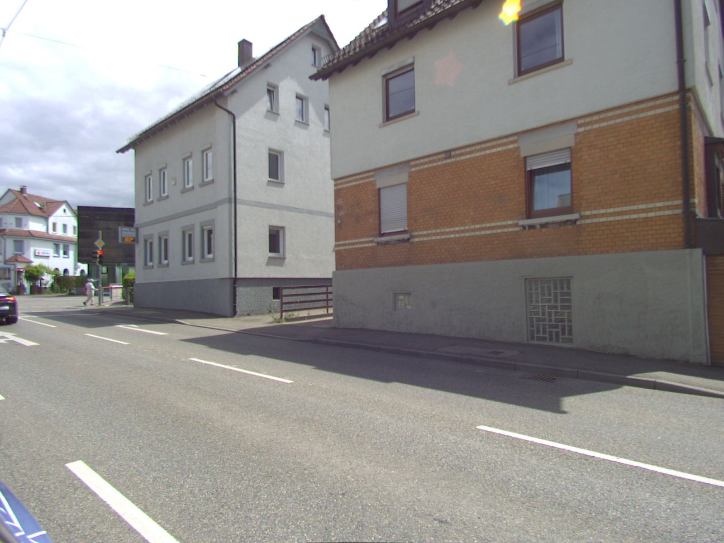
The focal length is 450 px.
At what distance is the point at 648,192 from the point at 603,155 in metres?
1.05

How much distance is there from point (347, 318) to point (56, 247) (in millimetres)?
65120

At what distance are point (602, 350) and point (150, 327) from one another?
40.9 ft

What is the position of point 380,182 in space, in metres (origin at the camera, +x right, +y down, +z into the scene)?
(0.51, -2.32, 12.15)

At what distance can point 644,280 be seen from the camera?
7986 mm

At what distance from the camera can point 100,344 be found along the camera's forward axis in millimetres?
10434

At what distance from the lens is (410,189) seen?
11.5m

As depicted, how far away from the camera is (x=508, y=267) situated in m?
9.65

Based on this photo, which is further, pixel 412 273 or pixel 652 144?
pixel 412 273

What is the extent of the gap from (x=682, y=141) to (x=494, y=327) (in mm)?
4728

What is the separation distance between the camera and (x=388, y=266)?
11932 millimetres

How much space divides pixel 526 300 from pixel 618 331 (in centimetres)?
177

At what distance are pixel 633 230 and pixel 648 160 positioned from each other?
122 cm

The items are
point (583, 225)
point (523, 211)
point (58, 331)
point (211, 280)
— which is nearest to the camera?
point (583, 225)

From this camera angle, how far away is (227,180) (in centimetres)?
1712

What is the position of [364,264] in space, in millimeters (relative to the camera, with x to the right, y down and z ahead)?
(71, -192, 12563)

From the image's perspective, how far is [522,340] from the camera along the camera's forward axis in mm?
9452

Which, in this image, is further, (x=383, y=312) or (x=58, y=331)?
(x=58, y=331)

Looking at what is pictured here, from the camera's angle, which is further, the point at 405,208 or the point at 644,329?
the point at 405,208

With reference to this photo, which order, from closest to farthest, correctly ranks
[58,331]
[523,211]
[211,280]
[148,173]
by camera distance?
[523,211], [58,331], [211,280], [148,173]

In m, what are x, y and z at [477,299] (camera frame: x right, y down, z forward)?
(2.59, 0.62, 10.14)

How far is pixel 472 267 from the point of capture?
10.2 metres

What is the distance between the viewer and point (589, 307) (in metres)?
8.60
